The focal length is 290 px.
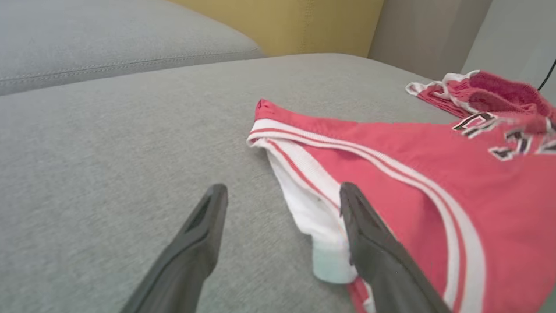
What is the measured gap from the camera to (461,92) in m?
0.32

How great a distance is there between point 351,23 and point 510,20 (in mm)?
466

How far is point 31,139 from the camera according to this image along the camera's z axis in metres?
0.19

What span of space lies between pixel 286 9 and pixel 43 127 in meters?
0.59

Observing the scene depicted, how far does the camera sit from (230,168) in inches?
7.31

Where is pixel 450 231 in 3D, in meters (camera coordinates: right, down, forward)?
(0.083, 0.036, 0.132)

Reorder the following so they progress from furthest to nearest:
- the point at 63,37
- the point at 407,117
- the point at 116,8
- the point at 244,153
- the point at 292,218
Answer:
1. the point at 116,8
2. the point at 63,37
3. the point at 407,117
4. the point at 244,153
5. the point at 292,218

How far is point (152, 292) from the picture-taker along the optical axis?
0.07 m

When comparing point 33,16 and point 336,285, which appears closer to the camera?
point 336,285

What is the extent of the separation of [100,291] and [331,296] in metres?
0.10

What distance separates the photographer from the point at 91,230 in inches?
5.32

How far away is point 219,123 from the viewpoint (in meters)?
0.23

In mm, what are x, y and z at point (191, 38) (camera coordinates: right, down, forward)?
(-169, -231, 570)

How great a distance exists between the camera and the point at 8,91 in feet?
1.26

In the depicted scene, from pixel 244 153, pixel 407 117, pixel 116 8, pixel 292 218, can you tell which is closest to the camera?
pixel 292 218

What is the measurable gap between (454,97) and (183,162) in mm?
314

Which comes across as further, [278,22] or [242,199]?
[278,22]

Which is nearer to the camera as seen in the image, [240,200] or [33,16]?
[240,200]

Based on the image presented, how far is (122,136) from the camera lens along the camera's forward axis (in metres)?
0.20

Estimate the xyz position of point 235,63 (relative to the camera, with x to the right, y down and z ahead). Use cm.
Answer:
(-5.7, -12.4, 38.9)

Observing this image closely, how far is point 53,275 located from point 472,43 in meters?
1.09

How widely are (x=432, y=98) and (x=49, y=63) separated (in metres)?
0.54

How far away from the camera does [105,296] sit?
0.11 metres
